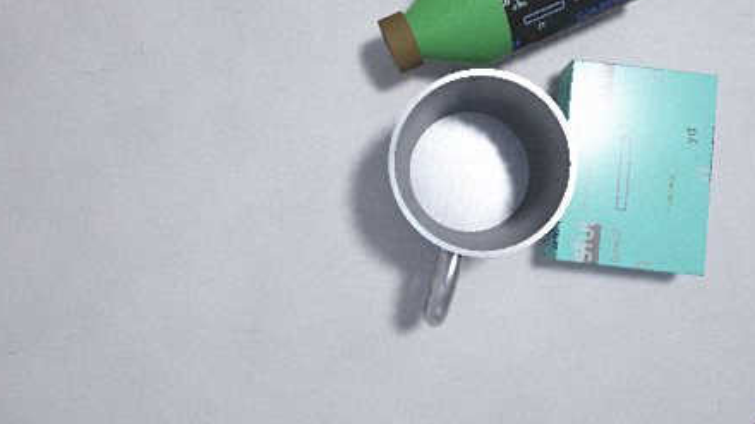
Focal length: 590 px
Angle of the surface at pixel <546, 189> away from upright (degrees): 5 deg
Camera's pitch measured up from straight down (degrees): 4 deg
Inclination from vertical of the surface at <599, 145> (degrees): 90 deg
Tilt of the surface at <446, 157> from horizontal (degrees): 0 deg
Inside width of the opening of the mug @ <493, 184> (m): 0.08 meters
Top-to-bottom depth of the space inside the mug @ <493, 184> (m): 0.07 meters
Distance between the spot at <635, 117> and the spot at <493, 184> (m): 0.08 meters
